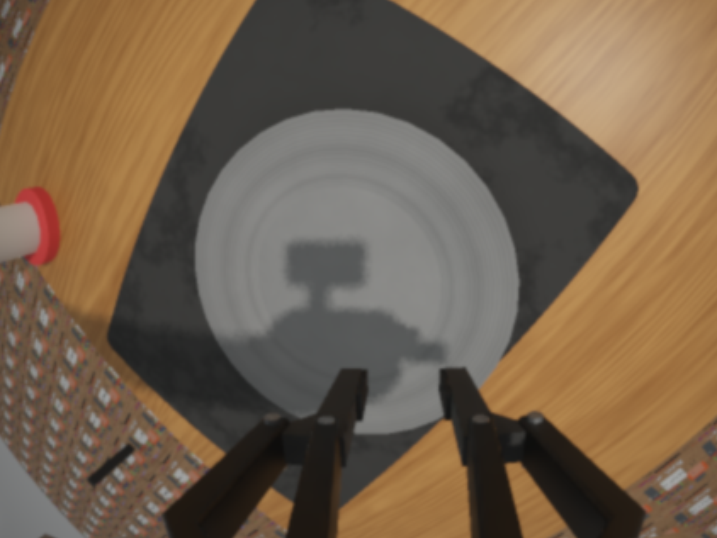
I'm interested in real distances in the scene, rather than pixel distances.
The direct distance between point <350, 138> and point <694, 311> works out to 273 millimetres.
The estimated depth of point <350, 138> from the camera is 257 millimetres.
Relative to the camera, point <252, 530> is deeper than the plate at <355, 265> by 1608 millimetres.
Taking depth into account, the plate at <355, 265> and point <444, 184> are 84 millimetres apart.
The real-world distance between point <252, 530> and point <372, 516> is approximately 2016 millimetres.
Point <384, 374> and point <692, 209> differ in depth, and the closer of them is point <692, 209>.
